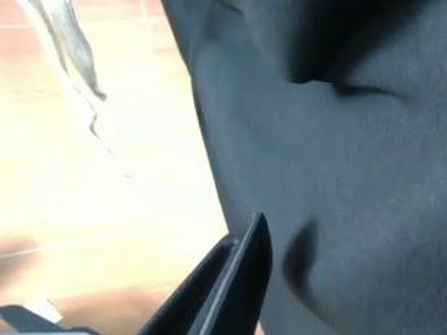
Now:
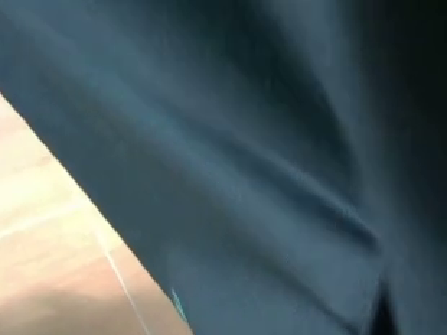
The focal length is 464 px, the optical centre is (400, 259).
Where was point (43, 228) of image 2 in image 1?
[152, 239]
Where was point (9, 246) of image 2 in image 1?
[120, 248]
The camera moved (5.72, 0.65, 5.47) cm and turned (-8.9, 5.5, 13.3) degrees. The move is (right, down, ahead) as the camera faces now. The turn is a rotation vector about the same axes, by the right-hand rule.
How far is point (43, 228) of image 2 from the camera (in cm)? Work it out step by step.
Match in image 1: (152, 239)
Lens distortion: too large to triangulate
Depth ~ 103.6 cm
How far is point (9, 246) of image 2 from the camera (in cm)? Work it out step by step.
Match in image 1: (120, 248)
Lens distortion: too large to triangulate
Depth ~ 100.5 cm
